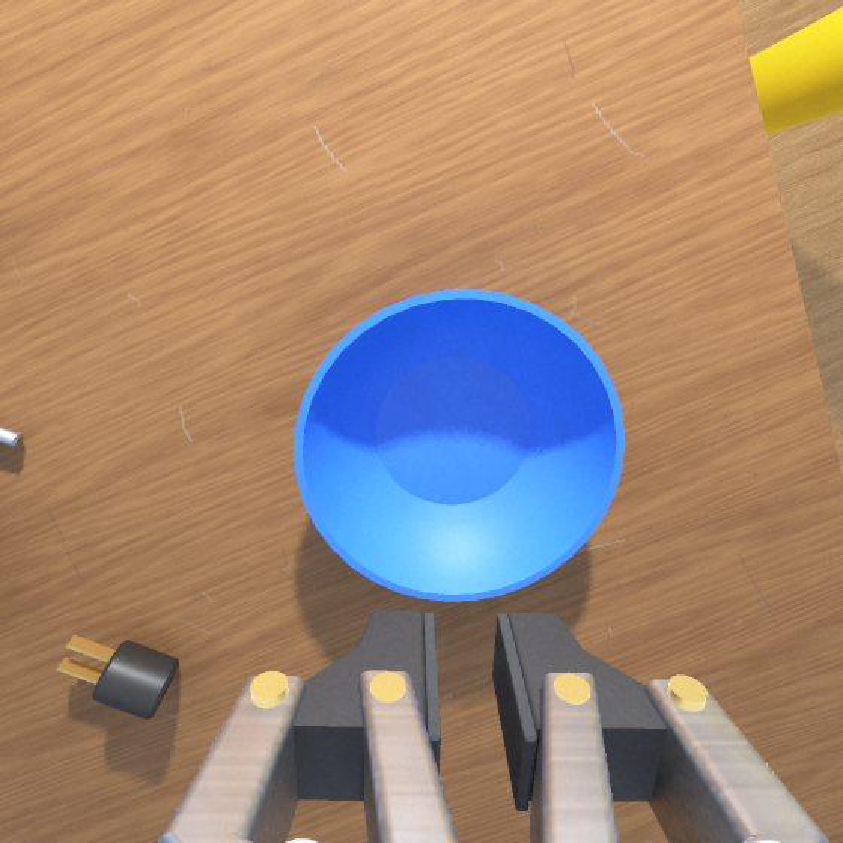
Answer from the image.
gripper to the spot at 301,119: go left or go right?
Left.
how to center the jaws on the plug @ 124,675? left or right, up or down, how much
5.0 inches to the left and 4.4 inches down.
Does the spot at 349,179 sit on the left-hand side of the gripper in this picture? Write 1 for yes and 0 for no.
1
